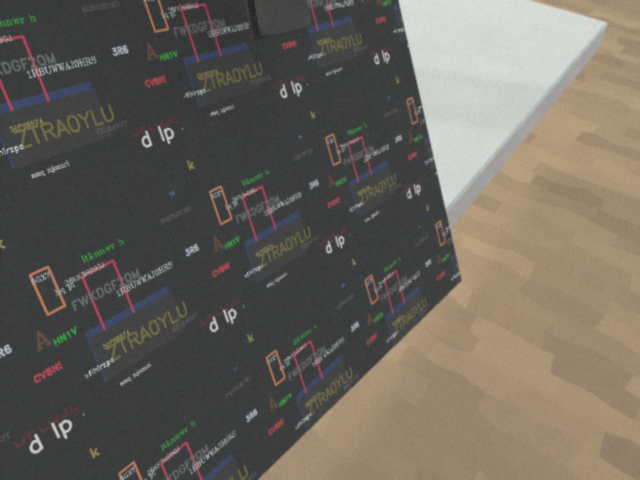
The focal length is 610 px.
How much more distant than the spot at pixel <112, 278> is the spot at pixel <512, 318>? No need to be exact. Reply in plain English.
Roughly 973 mm farther from the camera.
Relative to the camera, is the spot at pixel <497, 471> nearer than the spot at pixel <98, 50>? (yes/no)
No
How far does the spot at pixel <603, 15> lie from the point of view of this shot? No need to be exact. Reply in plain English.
Maybe 1998 mm.
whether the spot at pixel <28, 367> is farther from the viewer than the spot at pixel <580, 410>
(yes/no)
No
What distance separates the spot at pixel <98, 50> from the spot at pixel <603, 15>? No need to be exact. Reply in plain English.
2191 mm or so.
